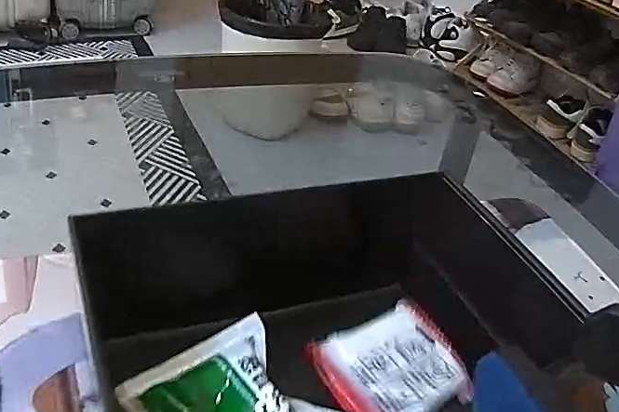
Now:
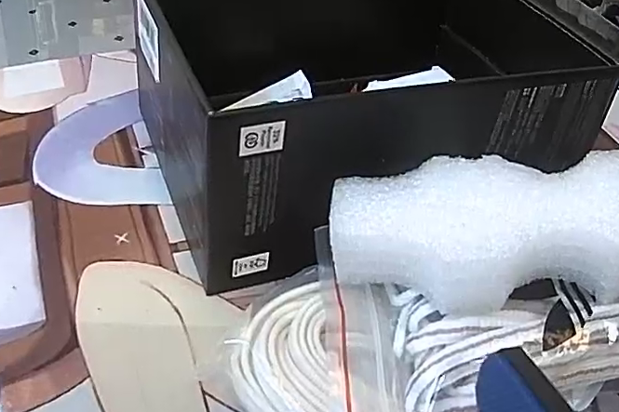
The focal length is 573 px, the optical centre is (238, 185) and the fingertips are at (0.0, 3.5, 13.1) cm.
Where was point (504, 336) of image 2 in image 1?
out of view
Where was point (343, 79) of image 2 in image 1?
[305, 305]
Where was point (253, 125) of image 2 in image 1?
out of view
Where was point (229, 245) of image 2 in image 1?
out of view
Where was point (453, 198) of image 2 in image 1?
out of view
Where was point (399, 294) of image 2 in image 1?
out of view
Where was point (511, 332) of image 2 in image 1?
out of view
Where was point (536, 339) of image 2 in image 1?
out of view
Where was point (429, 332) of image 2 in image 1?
out of view
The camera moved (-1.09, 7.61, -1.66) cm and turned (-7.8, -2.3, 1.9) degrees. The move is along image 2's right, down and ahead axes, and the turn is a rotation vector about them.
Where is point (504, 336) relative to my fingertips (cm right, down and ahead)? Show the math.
In image 1: out of view, so can't triangulate
Estimated depth ~ 12.9 cm
Right of the camera ~ 6.7 cm
Down from the camera ~ 3.8 cm
From the fingertips = (right, down, depth) - fingertips = (6.7, 3.8, 12.9) - (0.0, 3.5, 13.1) = (6.7, 0.3, -0.2) cm
Would closing now pinch that exact spot? no
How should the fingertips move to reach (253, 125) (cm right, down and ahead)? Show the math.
In image 1: out of view, so can't triangulate
Estimated depth ~ 14.9 cm
Right of the camera = (x - centre x) * depth / focal length = (253 - 238) * 14.9 / 573 = 0.4 cm
Down from the camera = (y - centre y) * depth / focal length = (125 - 185) * 14.9 / 573 = -1.6 cm
From the fingertips = (right, down, depth) - fingertips = (0.4, -1.6, 14.9) - (0.0, 3.5, 13.1) = (0.4, -5.1, 1.8) cm
Would closing now pinch that exact spot? no
